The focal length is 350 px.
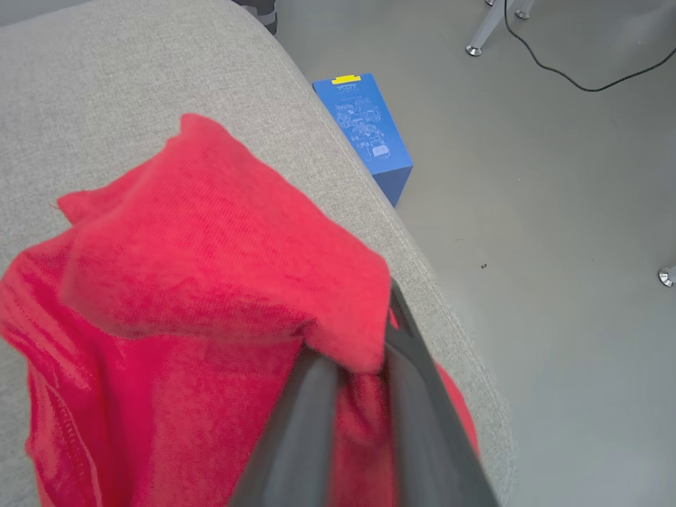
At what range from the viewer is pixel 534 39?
125.5 cm

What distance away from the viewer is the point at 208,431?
127 millimetres

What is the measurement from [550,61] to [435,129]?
0.58 meters

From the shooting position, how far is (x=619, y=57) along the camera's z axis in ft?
4.13

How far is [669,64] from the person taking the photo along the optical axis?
1276 millimetres

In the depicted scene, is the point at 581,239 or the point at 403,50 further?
the point at 403,50

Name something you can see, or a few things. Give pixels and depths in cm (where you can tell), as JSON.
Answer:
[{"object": "blue box", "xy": [365, 129], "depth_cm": 74.8}, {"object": "garment", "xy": [196, 282]}]

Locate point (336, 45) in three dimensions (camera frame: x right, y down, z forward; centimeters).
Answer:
(-0.5, -72.6, 119.1)

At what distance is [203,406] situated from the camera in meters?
0.13

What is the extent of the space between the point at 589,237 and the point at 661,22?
3.968 ft

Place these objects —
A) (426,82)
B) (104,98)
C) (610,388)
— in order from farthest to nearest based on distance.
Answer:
(426,82) → (610,388) → (104,98)

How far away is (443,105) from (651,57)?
0.96 metres

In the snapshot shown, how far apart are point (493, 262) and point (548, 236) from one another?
20.2cm

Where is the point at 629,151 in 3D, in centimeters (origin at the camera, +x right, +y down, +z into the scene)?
(99.4, -34.9, 111.1)

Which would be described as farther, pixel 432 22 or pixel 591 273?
pixel 432 22

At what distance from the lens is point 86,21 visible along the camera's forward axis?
0.28 meters

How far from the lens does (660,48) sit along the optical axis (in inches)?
51.18

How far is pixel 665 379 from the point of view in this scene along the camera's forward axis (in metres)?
0.87
